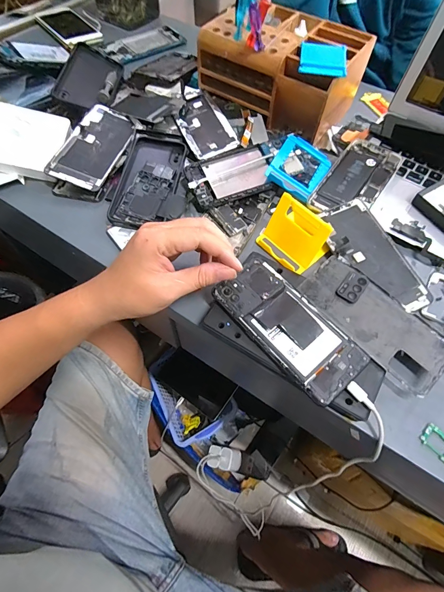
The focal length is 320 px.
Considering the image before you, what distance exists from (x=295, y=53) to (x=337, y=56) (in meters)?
0.06

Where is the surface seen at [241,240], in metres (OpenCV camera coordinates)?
(0.024, -0.069, 0.396)

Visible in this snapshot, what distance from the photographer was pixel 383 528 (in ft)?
2.77

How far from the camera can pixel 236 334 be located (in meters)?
0.33

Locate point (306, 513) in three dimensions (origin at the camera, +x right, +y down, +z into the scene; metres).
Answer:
(0.228, 0.588, 0.864)

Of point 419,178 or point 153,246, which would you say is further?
point 419,178

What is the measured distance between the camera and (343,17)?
2.160 ft

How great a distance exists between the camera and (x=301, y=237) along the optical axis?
367 mm

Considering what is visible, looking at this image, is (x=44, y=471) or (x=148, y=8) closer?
(x=44, y=471)

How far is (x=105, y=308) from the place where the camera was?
1.005ft

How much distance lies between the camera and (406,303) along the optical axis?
356 mm

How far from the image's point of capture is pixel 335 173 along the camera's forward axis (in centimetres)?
43.1

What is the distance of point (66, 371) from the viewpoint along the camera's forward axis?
51.6 centimetres

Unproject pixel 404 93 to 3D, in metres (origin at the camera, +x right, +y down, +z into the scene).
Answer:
(0.275, -0.304, 0.480)

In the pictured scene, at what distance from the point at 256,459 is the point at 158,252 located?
58.4cm

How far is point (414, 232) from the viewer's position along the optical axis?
38.7 centimetres

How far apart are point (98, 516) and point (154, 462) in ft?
1.65

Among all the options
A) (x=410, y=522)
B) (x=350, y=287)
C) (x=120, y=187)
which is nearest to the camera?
(x=350, y=287)

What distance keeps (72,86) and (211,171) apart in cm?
28.3

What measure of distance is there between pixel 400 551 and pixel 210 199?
999 millimetres

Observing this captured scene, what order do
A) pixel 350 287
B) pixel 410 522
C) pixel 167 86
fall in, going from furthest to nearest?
pixel 410 522 → pixel 167 86 → pixel 350 287

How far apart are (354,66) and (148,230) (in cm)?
37.9
